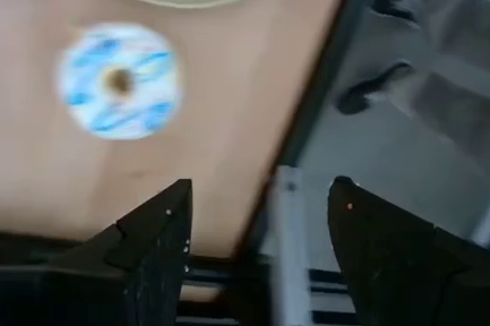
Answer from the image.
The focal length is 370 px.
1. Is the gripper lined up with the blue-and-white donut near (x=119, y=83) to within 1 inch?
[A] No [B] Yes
A
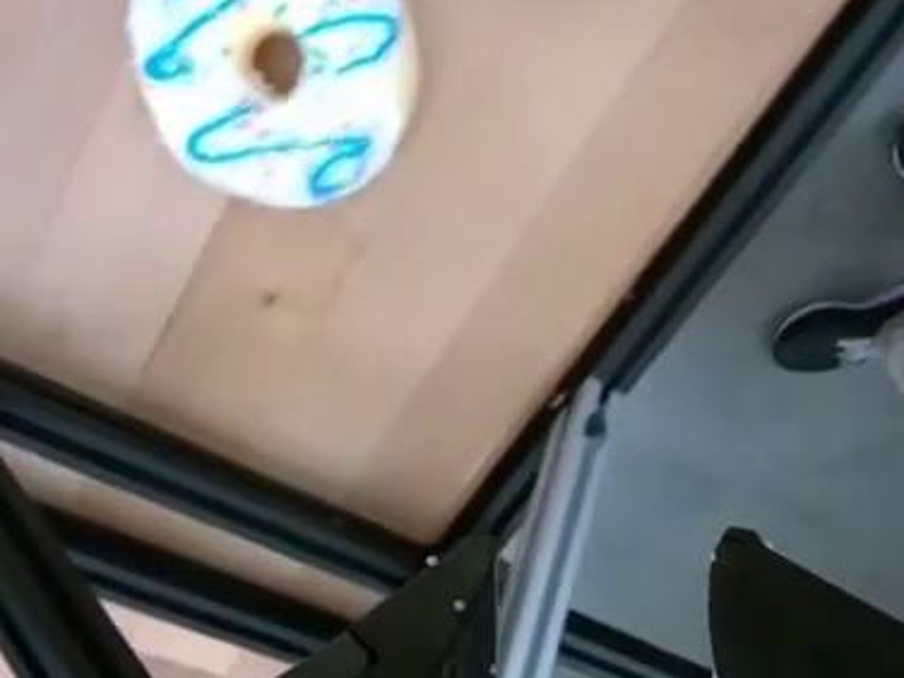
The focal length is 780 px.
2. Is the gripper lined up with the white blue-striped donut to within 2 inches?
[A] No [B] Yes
A
